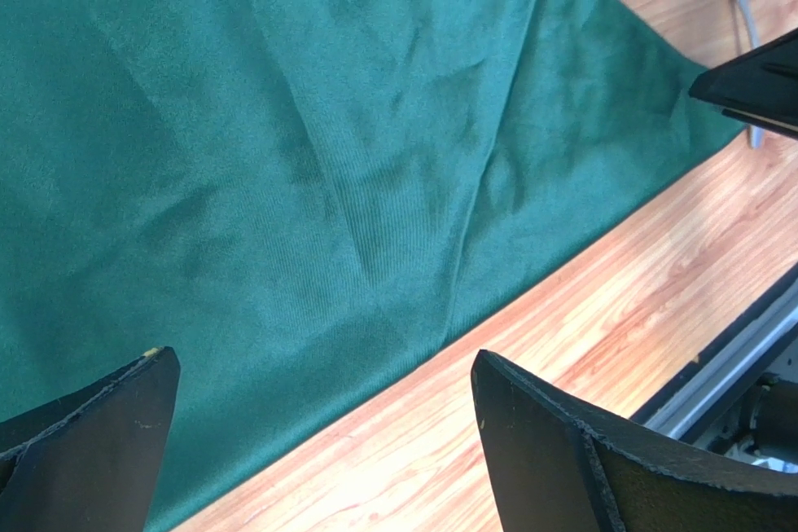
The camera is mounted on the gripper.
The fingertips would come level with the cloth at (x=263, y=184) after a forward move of 10.0 cm.
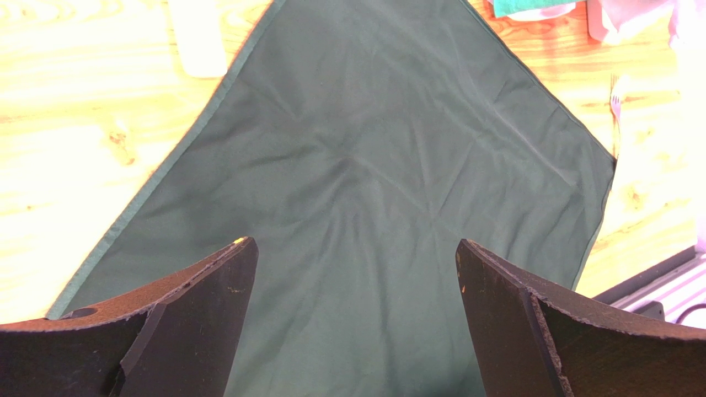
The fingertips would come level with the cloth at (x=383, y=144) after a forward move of 18.4 cm.
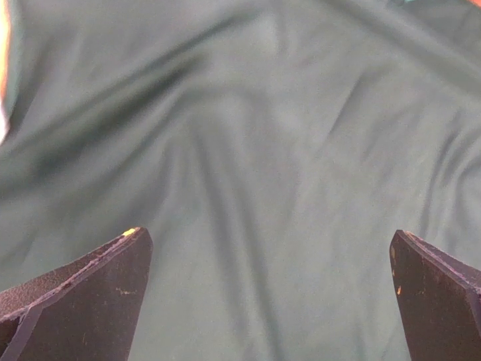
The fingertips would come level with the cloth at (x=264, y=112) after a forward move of 14.8 cm.
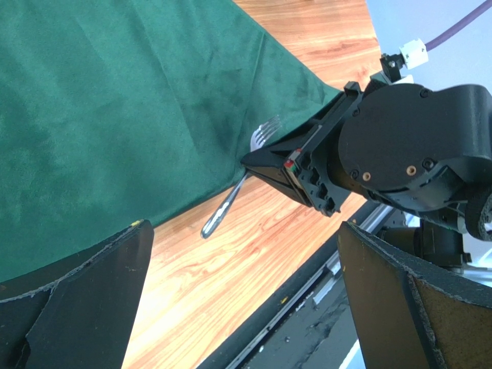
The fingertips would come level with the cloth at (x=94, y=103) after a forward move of 15.5 cm.
